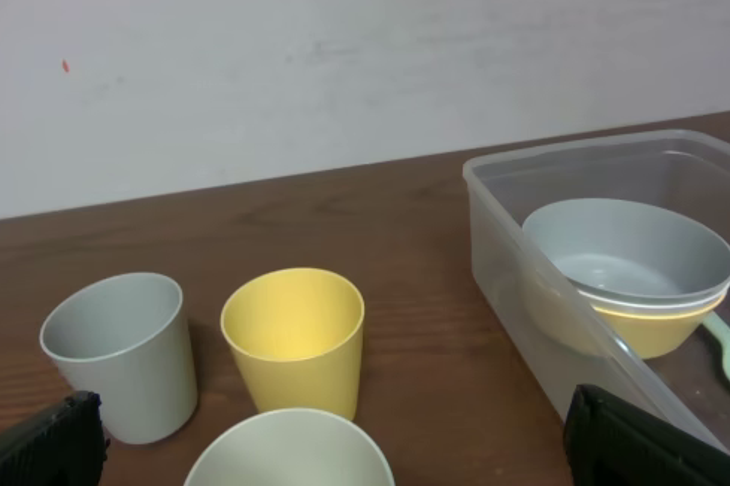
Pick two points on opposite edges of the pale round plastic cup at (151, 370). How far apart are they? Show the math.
Physical size: about 10.3 cm
Edges: (86, 287), (189, 418)
Size in pixels = sqrt((189 - 86)^2 + (418 - 287)^2) = 167 px
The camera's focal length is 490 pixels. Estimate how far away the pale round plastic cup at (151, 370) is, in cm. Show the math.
Depth = focal length * physical size / size in pixels = 490 * 10.3 / 167 = 30.2 cm
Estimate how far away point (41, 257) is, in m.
0.497
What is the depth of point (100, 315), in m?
0.298
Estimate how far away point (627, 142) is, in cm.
35.7
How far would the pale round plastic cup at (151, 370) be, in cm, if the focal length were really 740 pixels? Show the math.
Depth = focal length * physical size / size in pixels = 740 * 10.3 / 167 = 45.6 cm
